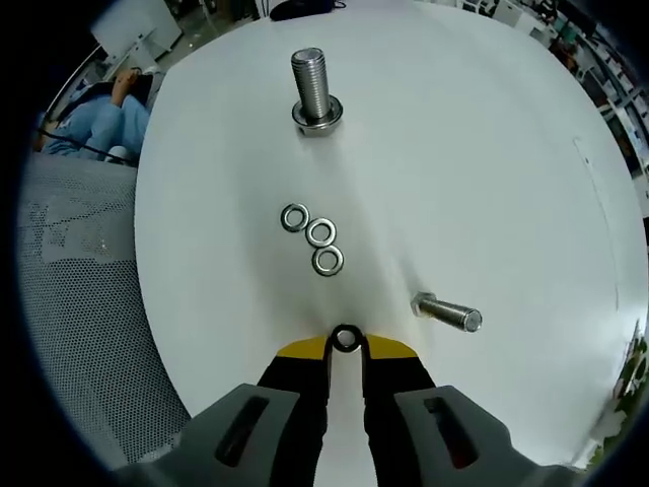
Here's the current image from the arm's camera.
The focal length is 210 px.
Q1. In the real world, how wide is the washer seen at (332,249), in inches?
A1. About 0.7 inches

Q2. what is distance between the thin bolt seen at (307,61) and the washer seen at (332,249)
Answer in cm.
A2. About 11.3 centimeters

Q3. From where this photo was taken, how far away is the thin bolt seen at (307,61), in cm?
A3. About 8.4 centimeters

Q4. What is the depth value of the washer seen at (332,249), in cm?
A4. About 13.1 centimeters

